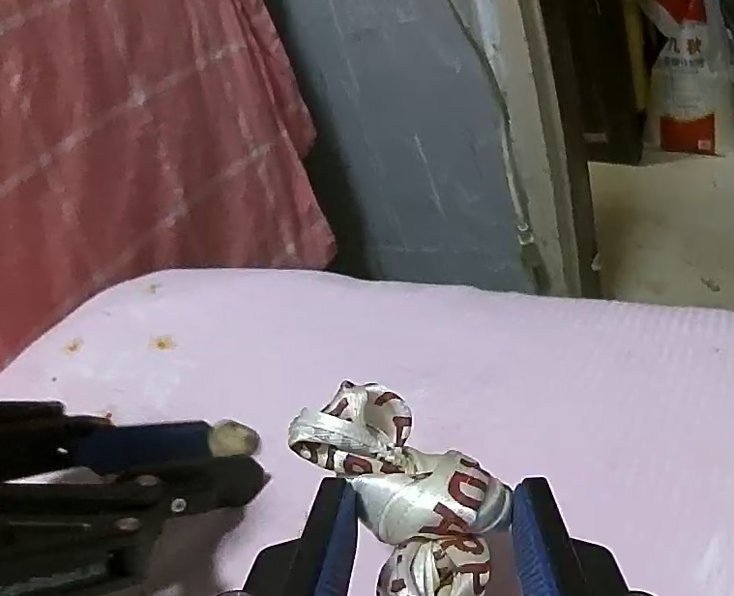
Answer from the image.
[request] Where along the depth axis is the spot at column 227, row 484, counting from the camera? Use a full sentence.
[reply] The distance between the lens and the spot at column 227, row 484 is 19.4 cm.
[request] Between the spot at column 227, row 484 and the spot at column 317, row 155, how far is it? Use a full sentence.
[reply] The actual distance between the spot at column 317, row 155 and the spot at column 227, row 484 is close to 59.9 cm.
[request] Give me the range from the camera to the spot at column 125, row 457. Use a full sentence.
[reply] Looking through the camera, the spot at column 125, row 457 is about 20.3 cm away.
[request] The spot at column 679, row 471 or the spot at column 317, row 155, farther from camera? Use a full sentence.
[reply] For the spot at column 679, row 471 versus the spot at column 317, row 155, the deeper object is the spot at column 317, row 155.
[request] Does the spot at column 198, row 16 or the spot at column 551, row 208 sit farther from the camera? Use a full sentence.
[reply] Out of the spot at column 198, row 16 and the spot at column 551, row 208, the one further from the camera is the spot at column 551, row 208.
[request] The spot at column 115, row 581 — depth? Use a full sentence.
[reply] The distance between the lens and the spot at column 115, row 581 is 13.1 cm.
